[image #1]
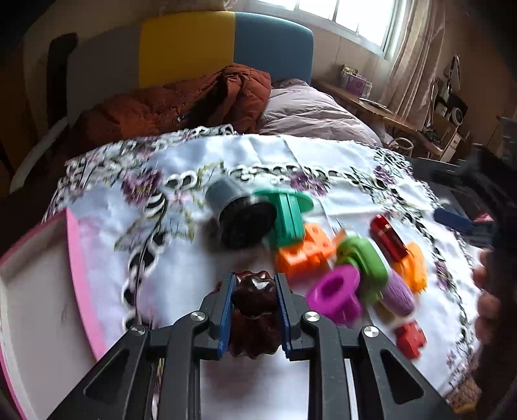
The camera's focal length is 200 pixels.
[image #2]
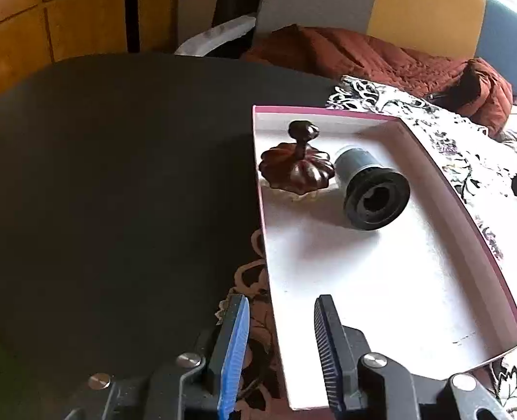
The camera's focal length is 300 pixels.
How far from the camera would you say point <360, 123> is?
about 13.2 in
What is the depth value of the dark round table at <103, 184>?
about 10.4 in
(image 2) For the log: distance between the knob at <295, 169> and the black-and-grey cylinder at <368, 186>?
about 2.3 in
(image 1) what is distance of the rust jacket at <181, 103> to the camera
about 17.4 in
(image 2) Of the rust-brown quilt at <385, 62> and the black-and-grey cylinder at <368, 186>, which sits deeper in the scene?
the rust-brown quilt
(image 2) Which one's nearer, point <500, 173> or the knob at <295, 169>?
the knob at <295, 169>
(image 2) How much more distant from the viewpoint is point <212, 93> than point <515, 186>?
about 9.3 in
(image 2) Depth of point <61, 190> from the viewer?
about 10.1 in
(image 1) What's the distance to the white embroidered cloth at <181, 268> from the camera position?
about 6.5 in
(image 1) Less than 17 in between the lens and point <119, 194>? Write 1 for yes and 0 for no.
1
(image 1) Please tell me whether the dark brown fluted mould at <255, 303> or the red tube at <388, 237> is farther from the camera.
the red tube
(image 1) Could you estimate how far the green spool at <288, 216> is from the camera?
about 7.2 in
